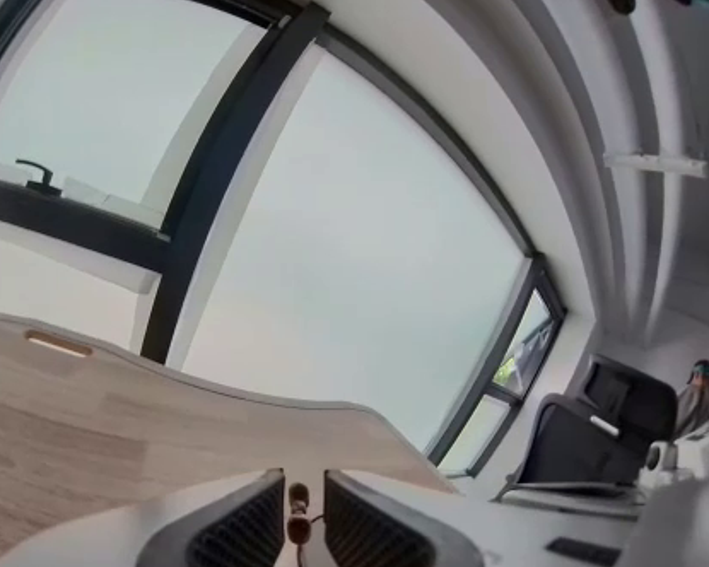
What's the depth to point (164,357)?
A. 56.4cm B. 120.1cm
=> A. 56.4cm
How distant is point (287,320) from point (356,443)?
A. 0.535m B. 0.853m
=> A. 0.535m
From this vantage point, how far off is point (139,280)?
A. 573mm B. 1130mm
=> A. 573mm
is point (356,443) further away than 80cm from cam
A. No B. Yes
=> A. No
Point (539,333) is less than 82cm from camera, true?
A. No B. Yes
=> A. No
